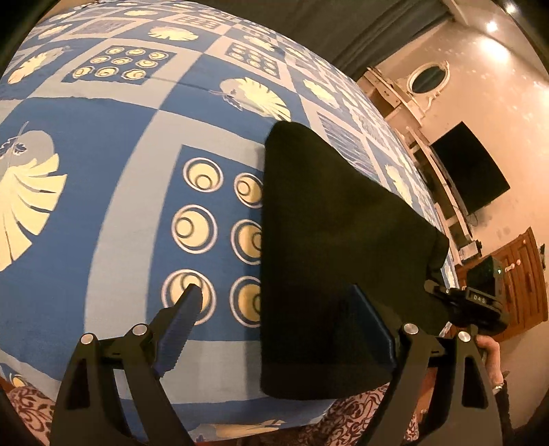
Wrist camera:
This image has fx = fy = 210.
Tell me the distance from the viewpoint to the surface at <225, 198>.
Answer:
The surface at <225, 198> has a depth from the camera of 18.1 centimetres.
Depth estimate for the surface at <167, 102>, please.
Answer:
The photo places the surface at <167, 102> at a depth of 19.1 centimetres.
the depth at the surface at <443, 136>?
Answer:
The z-distance from the camera to the surface at <443, 136> is 144.5 centimetres.
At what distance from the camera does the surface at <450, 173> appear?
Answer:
The z-distance from the camera to the surface at <450, 173> is 136.0 centimetres.
